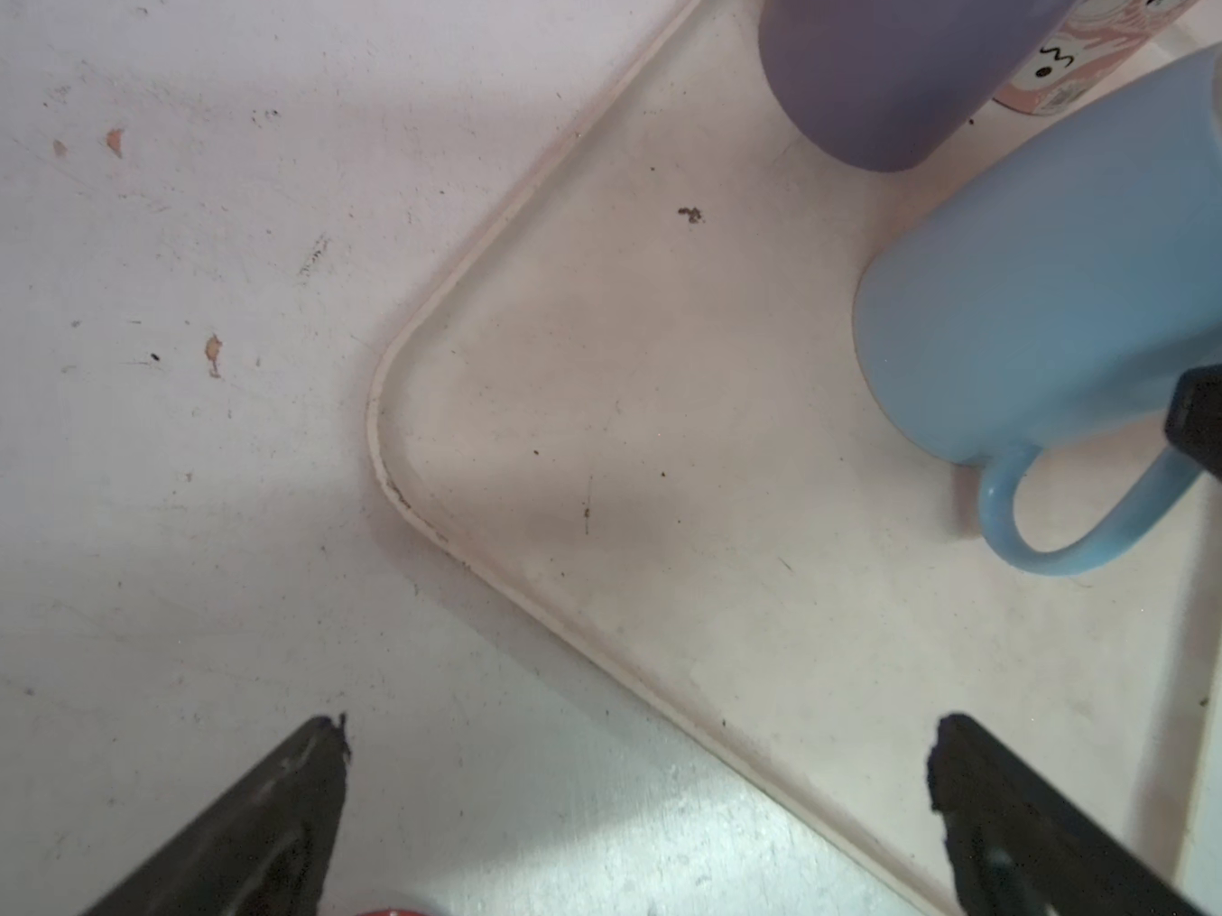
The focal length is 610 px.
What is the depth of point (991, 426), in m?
0.184
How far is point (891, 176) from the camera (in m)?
0.236
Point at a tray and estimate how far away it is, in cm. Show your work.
Pixel: (634, 439)
Edges: (550, 156), (1197, 753)
Apparent span = √((1197 - 550)² + (753 - 156)²) = 880 px
Real span ≈ 27.5 cm
Distance from the camera = focal length × real span / apparent span = 610 × 27.5 / 880 = 19.1 cm
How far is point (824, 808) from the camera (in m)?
0.168
